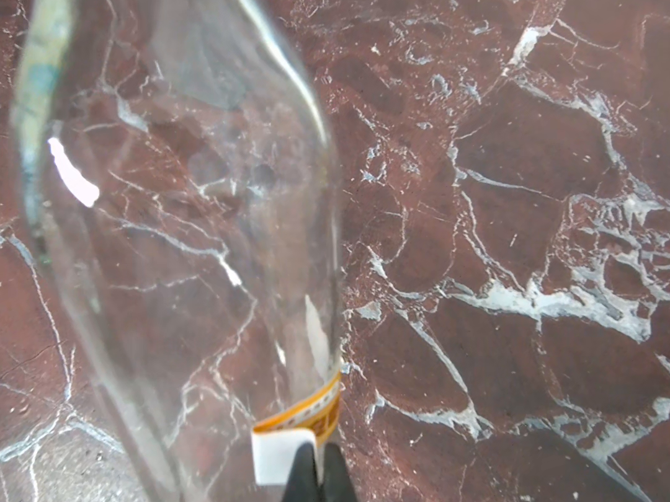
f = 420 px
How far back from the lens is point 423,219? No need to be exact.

25 cm

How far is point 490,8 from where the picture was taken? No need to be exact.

29 cm

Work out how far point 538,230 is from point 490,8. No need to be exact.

15 cm

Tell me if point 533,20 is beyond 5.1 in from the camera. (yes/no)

yes

